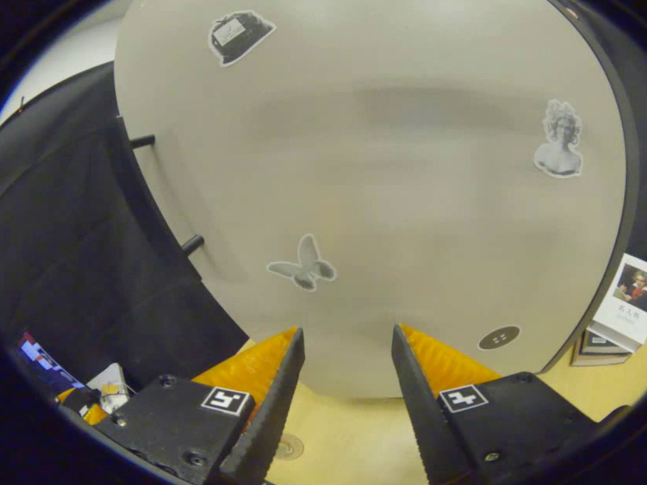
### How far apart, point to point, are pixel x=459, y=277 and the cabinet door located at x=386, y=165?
around 79 mm

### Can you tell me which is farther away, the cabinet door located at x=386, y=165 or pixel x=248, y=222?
pixel x=248, y=222

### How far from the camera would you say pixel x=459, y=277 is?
around 120 mm

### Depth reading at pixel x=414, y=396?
around 82 mm

